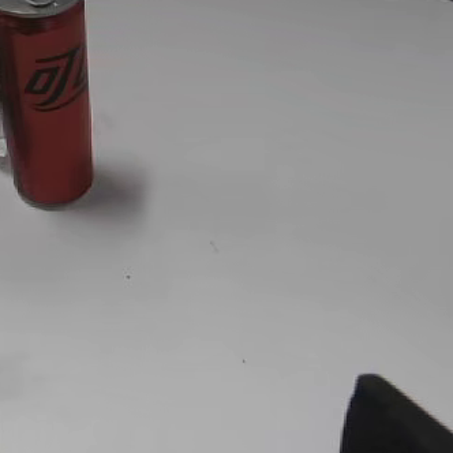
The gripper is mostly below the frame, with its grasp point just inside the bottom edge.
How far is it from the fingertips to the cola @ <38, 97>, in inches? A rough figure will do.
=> 13 inches
